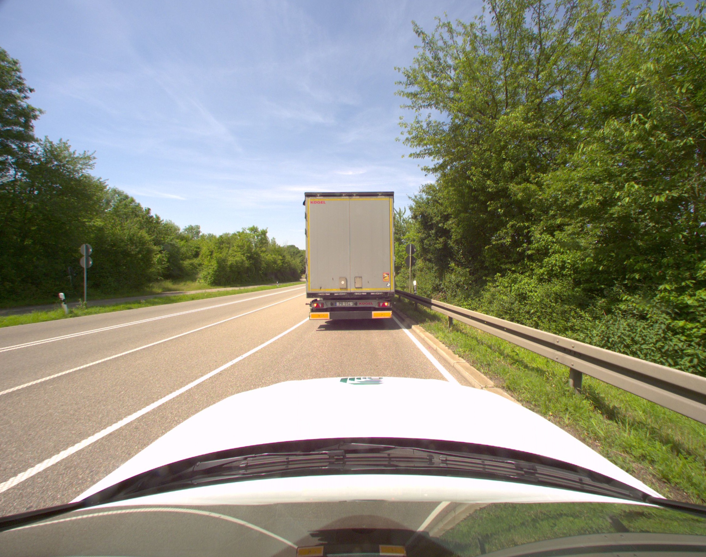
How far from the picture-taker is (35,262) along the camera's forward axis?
18705 millimetres

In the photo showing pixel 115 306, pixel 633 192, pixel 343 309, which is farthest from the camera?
pixel 115 306

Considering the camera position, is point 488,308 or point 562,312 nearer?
point 562,312

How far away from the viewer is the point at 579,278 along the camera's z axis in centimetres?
594

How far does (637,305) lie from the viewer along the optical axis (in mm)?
4447

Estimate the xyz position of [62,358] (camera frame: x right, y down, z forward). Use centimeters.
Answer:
(-585, 158, 523)

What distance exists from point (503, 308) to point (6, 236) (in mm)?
26719

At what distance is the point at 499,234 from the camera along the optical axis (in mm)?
8736

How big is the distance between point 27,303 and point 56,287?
254 centimetres

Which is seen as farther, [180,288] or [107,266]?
[180,288]

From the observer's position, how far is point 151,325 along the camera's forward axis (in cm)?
892

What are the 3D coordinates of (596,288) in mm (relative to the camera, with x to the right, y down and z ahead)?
(5309, 260, 5878)

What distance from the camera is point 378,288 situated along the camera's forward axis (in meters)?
7.62

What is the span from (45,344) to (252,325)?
15.5ft

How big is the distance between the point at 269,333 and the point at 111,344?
137 inches

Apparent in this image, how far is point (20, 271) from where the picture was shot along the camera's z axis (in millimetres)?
16878

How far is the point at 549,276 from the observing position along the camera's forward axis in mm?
7024

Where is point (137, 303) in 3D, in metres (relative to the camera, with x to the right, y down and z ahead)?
(-14.34, 1.71, 17.17)

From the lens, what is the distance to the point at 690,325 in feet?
13.3

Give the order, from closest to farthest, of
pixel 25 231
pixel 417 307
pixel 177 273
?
pixel 417 307 < pixel 25 231 < pixel 177 273

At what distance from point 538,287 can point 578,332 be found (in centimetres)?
195

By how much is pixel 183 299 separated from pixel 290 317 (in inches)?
531

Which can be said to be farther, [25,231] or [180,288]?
[180,288]
